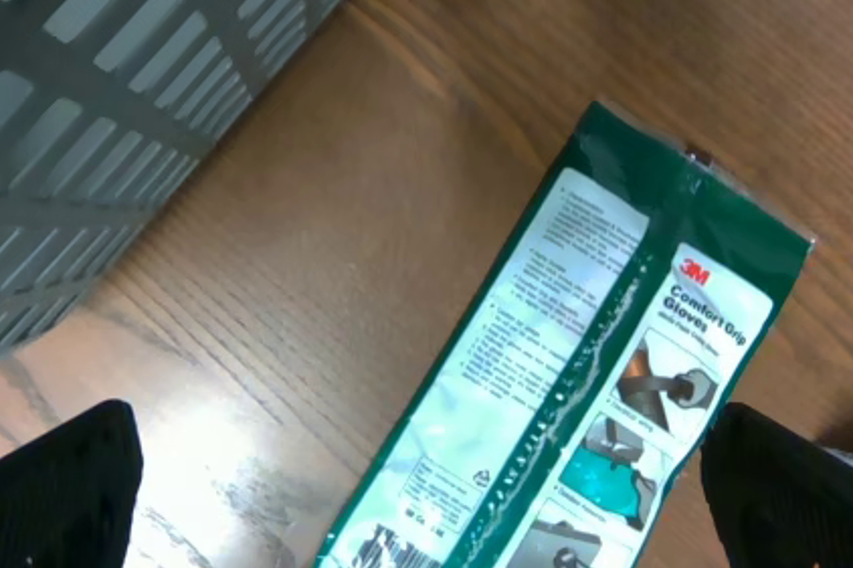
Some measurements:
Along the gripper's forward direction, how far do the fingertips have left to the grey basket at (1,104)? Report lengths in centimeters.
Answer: 5.0 cm.
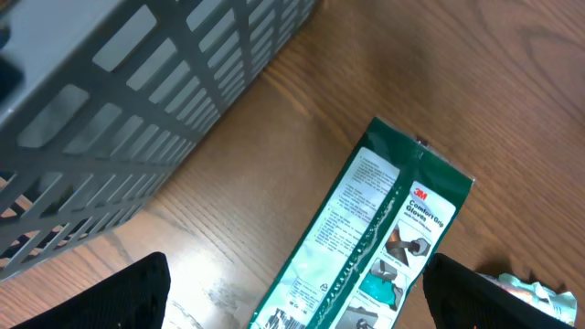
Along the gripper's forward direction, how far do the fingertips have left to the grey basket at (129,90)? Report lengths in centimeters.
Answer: 5.4 cm.
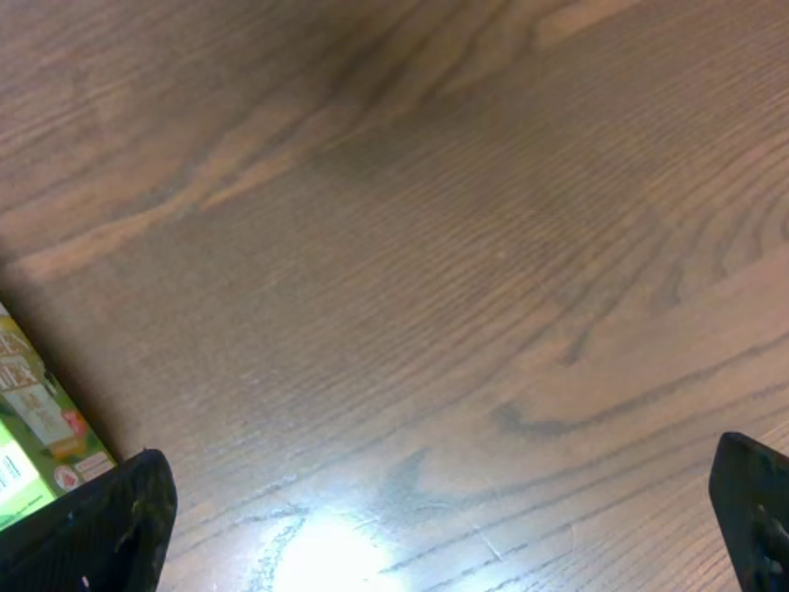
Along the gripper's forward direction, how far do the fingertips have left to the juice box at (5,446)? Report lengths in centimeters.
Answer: 11.3 cm.
